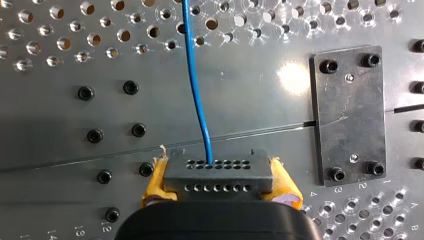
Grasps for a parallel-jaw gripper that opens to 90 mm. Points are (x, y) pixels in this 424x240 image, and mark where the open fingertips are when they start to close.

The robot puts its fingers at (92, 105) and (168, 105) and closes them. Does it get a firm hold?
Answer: No

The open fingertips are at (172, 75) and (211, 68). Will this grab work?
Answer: Yes

